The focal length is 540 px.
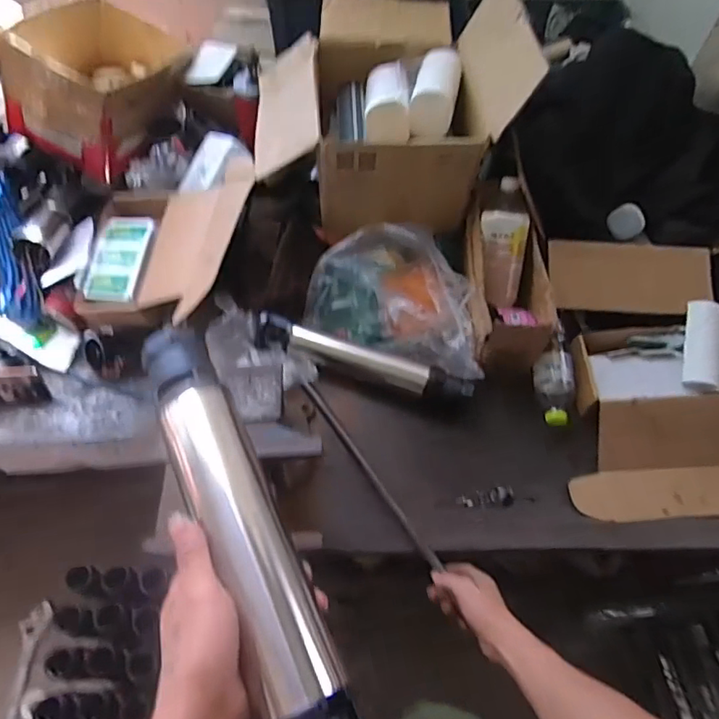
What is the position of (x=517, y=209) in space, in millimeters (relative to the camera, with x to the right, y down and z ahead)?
(259, -245, 877)

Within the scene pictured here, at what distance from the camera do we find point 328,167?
860 millimetres

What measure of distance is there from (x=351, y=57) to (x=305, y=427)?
0.688m

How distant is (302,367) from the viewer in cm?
89.6

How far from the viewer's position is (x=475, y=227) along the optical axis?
924 mm

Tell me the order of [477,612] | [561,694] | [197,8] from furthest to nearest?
[197,8] > [477,612] > [561,694]

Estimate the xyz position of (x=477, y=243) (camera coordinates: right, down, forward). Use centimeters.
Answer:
(19.9, -19.6, 90.6)

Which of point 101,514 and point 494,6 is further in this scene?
point 101,514

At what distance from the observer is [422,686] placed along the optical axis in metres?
1.259

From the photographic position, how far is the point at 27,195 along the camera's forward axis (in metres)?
1.181

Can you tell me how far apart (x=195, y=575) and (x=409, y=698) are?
115.3cm

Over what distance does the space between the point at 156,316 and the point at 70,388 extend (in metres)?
0.230

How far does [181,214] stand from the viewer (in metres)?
1.025

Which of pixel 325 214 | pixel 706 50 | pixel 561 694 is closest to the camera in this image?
pixel 561 694

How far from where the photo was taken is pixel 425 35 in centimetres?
97.9

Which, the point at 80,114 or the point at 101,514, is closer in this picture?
the point at 80,114

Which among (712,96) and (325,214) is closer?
(325,214)

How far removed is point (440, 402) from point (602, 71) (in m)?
0.605

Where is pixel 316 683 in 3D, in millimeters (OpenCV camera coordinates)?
(-27, 201, 332)

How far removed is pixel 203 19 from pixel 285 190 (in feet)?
2.557

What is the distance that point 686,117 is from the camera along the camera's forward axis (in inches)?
36.51

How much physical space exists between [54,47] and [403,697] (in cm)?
167.7

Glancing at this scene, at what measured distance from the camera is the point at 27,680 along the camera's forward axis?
132.6cm
